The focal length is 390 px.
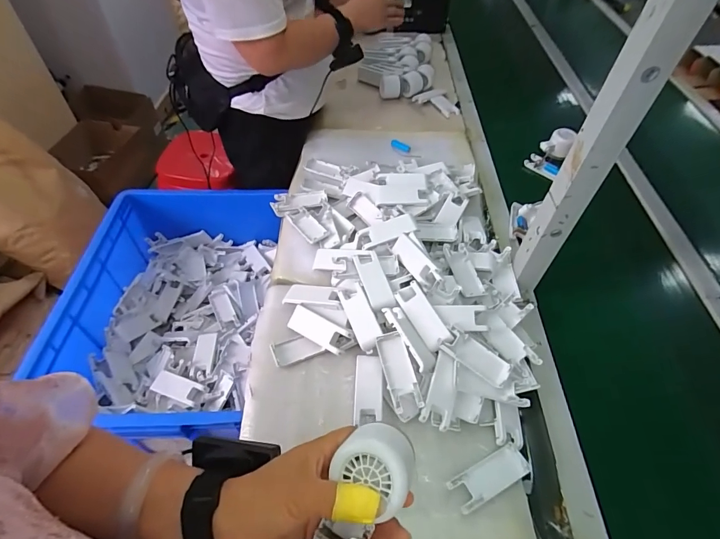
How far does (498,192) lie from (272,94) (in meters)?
0.537

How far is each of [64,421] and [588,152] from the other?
0.588 m

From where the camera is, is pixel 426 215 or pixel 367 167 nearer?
pixel 426 215

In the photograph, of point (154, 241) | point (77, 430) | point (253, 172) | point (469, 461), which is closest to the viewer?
point (77, 430)

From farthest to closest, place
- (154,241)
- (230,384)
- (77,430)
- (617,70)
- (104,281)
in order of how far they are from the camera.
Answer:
(154,241), (104,281), (230,384), (617,70), (77,430)

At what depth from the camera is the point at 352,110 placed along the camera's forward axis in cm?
103.2

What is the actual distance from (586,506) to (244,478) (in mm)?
426

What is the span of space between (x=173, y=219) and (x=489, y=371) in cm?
77.1

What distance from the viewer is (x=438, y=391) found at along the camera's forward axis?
513 millimetres

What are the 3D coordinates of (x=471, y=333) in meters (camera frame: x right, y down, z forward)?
(0.159, 0.092, 0.553)

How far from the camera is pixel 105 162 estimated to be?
1.699 meters

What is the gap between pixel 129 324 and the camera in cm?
78.6

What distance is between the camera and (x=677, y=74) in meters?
1.189

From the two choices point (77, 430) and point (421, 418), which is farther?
point (421, 418)

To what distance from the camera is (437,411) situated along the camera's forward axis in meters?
0.512

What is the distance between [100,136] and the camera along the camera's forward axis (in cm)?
165.8

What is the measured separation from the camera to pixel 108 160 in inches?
66.87

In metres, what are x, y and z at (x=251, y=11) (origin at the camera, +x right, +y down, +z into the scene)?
(-0.178, -0.425, 0.638)

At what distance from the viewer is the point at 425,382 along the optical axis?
20.78 inches

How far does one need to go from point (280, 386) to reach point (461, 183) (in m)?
0.526

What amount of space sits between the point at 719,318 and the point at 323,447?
0.739 m

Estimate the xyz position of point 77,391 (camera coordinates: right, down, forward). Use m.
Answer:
(-0.229, 0.099, 0.315)
